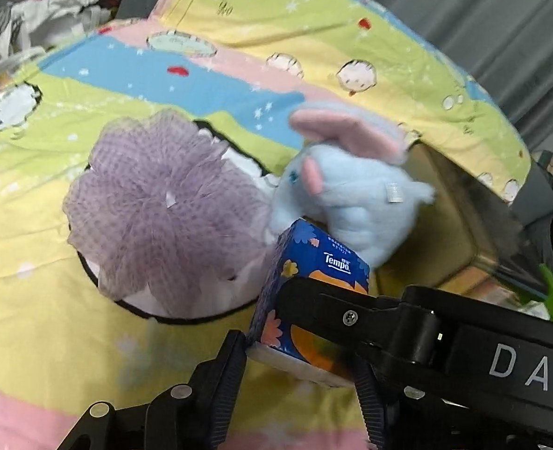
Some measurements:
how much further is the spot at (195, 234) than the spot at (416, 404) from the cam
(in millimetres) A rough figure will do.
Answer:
68
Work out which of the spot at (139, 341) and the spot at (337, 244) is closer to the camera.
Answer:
spot at (139, 341)
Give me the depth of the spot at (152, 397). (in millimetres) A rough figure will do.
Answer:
104
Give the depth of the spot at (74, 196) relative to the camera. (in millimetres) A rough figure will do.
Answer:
129
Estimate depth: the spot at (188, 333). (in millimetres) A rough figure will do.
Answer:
133
